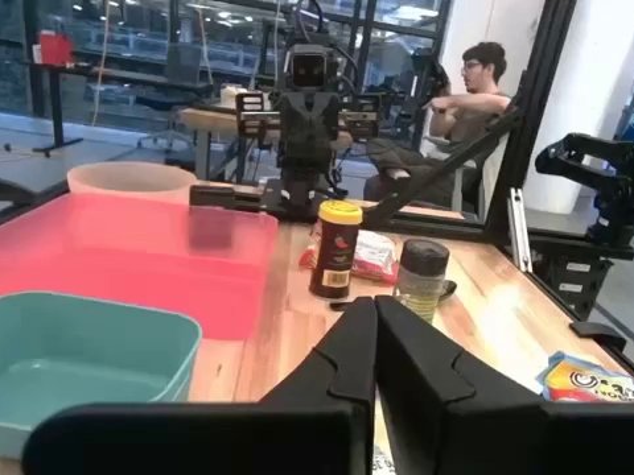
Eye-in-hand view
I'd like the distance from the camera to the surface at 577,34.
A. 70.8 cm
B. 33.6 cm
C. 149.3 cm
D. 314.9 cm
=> D.
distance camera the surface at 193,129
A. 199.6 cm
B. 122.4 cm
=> A.
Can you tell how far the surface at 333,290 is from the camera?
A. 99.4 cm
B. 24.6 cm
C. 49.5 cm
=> C.
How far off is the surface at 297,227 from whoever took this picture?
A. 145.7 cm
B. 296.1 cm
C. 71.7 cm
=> C.
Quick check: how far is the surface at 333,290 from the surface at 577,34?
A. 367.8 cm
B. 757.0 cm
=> A.
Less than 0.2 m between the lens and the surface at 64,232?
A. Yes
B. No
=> B.
